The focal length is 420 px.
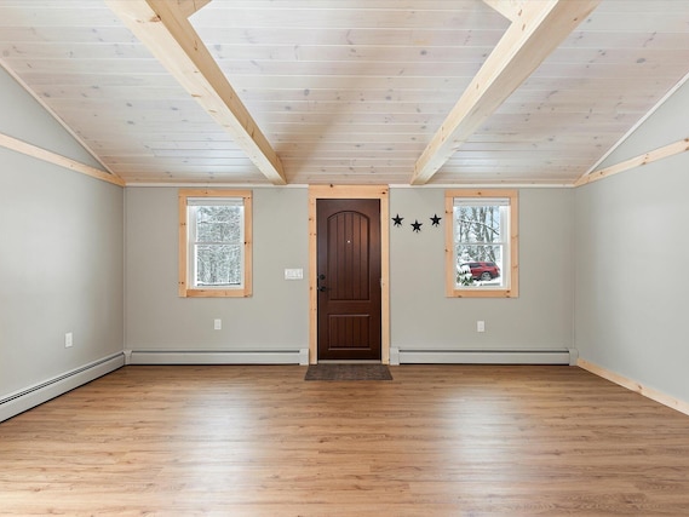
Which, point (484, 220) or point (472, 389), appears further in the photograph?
point (484, 220)

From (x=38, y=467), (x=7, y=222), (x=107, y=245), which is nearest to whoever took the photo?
(x=38, y=467)

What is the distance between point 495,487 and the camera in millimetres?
2239

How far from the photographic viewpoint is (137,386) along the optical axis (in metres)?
4.04

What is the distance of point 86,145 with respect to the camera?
13.6 ft

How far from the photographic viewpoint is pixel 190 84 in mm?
2231

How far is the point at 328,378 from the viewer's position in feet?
14.2

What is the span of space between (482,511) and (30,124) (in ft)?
13.9

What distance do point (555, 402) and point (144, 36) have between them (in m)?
3.90

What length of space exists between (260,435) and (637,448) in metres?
2.46

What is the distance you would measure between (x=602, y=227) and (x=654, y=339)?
1.28 meters

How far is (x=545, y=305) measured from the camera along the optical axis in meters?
5.00

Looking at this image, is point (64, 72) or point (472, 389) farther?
point (472, 389)

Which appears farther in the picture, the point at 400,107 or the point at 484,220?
the point at 484,220

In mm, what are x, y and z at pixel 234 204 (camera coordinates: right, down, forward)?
(-1328, -656, 4999)

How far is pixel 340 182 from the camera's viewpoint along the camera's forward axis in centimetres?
496

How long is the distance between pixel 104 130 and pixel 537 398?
4.65 metres

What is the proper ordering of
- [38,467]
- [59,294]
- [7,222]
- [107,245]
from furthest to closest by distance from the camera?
[107,245] > [59,294] > [7,222] > [38,467]

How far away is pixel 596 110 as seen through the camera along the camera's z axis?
3.70m

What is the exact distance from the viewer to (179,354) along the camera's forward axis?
4.89 meters

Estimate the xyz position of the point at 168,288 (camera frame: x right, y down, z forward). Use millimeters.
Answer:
(-2087, 360, 4918)

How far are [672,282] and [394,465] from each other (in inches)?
111

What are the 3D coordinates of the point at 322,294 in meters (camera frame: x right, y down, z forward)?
(-0.27, 0.44, 5.06)
